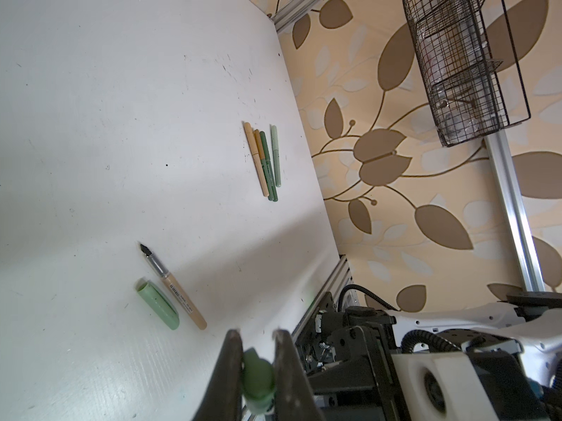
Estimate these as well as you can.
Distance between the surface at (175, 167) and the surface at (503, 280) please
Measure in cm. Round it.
Approximately 80 cm
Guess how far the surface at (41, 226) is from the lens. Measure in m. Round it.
Approximately 0.17 m
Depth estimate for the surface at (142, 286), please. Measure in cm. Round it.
Approximately 23 cm
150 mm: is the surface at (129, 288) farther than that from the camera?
Yes
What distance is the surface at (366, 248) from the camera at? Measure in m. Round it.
Approximately 0.78 m
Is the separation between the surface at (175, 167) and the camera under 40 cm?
Yes
